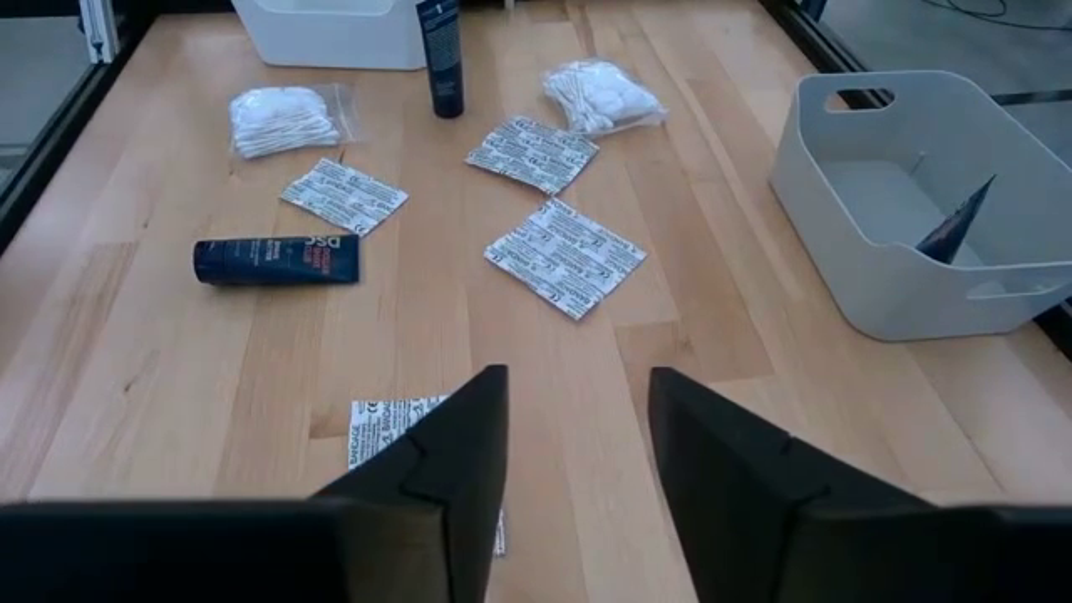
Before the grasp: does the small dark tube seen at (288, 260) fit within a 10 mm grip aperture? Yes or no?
no
